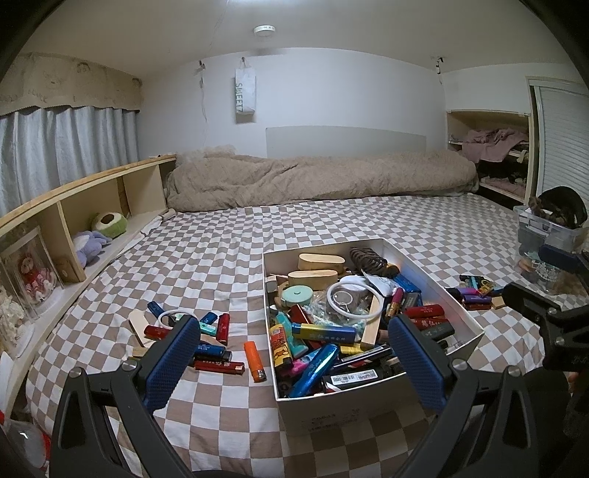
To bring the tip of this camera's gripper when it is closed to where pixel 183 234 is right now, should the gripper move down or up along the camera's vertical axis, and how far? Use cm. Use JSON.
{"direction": "up", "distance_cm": 10.4}

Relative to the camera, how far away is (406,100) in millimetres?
1185

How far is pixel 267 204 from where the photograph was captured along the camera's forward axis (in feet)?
3.644

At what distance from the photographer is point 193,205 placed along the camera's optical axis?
103.9 cm

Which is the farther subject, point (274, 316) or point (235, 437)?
point (274, 316)

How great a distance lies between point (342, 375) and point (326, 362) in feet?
0.080

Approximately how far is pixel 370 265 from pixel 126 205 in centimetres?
126.9

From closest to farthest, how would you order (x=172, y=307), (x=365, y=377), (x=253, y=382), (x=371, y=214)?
(x=365, y=377)
(x=253, y=382)
(x=172, y=307)
(x=371, y=214)

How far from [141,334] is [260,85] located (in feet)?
4.616

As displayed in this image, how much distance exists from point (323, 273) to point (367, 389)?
240mm

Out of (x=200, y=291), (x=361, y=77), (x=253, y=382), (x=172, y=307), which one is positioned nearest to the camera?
(x=253, y=382)

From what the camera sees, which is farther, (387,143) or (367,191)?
(387,143)

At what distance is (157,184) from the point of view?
990 mm

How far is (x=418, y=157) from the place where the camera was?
1.193m

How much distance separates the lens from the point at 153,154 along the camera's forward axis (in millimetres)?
1206

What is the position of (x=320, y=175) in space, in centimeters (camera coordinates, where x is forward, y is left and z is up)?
(114.1, -15.1, 40.8)

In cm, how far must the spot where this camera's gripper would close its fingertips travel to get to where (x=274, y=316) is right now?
21.2

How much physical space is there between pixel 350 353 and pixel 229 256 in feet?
1.651

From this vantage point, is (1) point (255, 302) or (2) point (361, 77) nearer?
(1) point (255, 302)

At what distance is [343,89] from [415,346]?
1546 mm

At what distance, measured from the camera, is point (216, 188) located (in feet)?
3.466

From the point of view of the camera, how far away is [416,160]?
1.165 metres

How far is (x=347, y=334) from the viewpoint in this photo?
259 millimetres

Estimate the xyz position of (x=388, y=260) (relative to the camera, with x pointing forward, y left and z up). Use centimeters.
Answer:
(44.8, -20.2, -1.6)

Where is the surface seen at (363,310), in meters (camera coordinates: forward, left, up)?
(0.304, -0.102, -0.083)

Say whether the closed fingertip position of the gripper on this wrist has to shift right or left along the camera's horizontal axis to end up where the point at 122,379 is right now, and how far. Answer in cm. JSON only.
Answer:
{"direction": "left", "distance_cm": 6.0}

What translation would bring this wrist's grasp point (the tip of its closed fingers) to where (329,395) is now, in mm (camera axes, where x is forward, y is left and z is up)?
(39, -33, -92)
